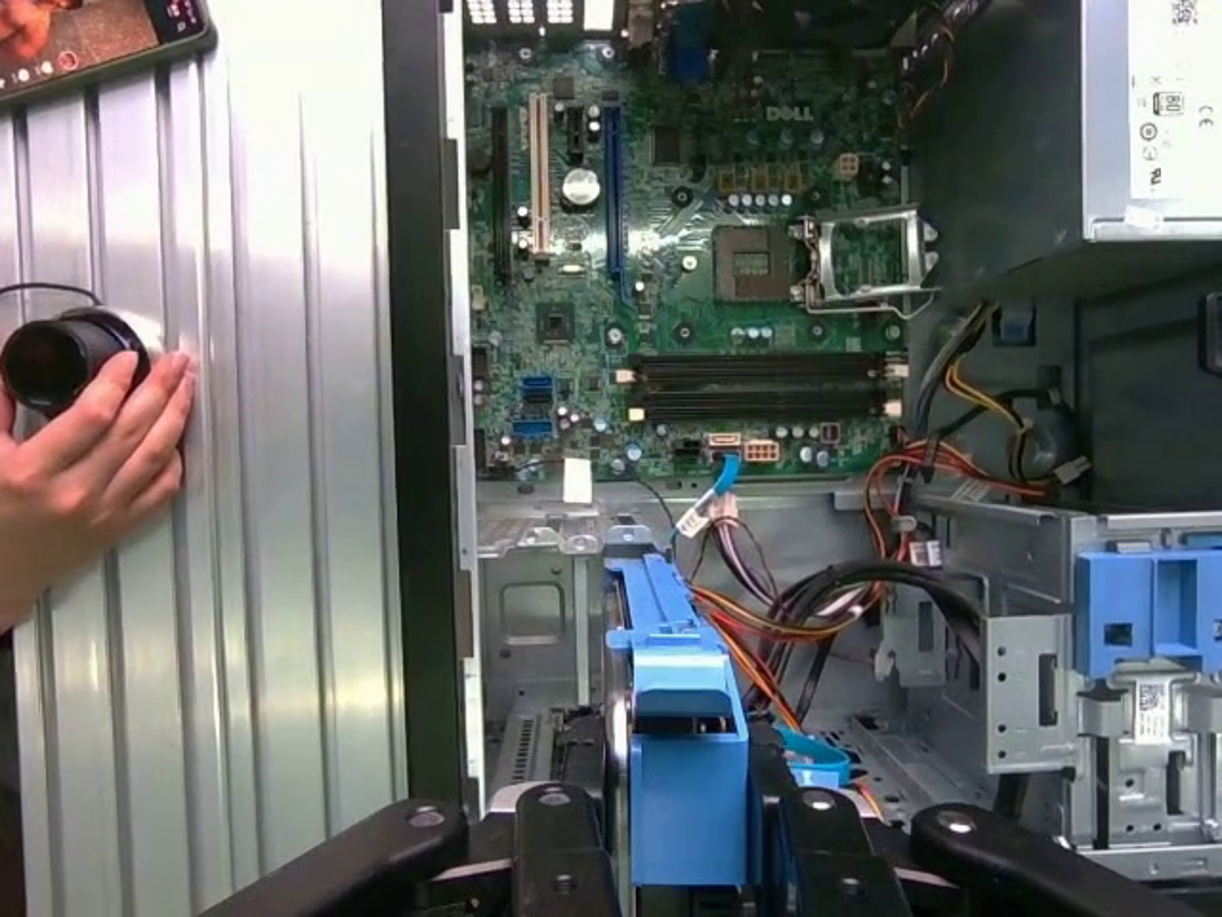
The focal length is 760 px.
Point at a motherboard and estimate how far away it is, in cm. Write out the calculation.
Location: (697, 249)
Endpoints: (694, 81), (703, 470)
Size in pixels = √((703 − 694)² + (470 − 81)²) = 389 px
Real size ≈ 21.6 cm
Distance = focal length × real size ÷ size in pixels = 760 × 21.6 ÷ 389 = 42.2 cm
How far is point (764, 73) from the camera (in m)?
0.418
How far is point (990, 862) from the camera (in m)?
0.097
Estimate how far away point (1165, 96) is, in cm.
28.4
